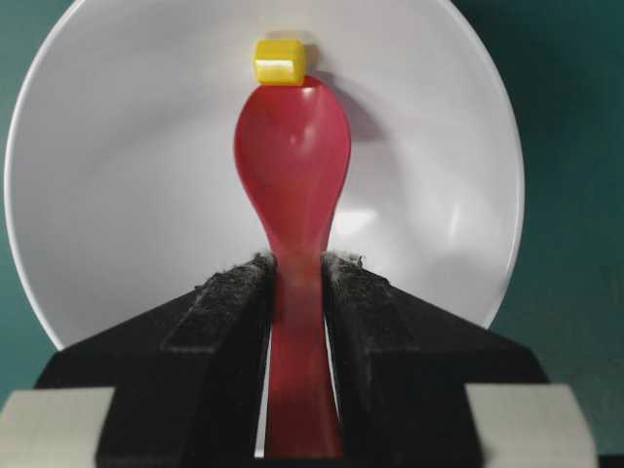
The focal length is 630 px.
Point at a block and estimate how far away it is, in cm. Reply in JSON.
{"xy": [280, 60], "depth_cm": 19.8}
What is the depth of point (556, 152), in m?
0.23
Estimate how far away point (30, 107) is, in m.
0.20
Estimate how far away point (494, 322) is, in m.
0.24
